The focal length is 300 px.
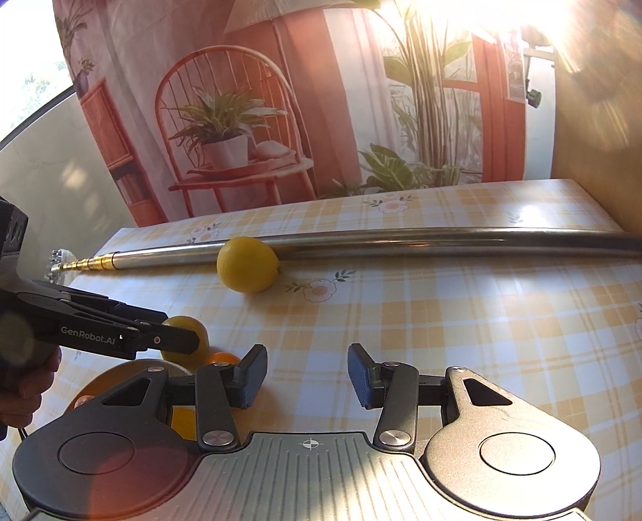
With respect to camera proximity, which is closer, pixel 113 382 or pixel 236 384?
pixel 236 384

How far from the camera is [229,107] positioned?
612mm

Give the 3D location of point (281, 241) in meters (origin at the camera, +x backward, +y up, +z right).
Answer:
(-0.306, 0.040, -0.027)

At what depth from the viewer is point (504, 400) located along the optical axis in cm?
6.4

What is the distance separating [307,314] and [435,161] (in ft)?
1.645

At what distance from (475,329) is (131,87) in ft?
3.075

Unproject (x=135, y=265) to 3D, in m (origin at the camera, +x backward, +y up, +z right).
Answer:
(-0.398, 0.022, -0.259)

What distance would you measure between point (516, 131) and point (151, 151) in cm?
94.6

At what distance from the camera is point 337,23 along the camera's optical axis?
16.57 inches

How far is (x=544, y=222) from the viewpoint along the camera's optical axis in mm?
268

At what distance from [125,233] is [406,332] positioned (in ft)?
1.979

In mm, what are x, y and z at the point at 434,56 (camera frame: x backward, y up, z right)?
(-414, 427, 241)

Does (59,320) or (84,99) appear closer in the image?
(59,320)

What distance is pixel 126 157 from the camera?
0.779 m

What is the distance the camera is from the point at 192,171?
2.537 feet

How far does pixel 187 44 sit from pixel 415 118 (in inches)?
21.77

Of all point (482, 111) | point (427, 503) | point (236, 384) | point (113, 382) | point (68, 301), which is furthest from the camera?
point (482, 111)

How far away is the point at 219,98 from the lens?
0.599 m

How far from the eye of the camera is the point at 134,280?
38.5 cm

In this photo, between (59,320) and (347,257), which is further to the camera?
(347,257)

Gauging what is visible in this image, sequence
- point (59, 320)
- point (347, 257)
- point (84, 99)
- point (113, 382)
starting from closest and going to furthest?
point (59, 320), point (113, 382), point (347, 257), point (84, 99)

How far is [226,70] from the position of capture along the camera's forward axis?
21.39 inches
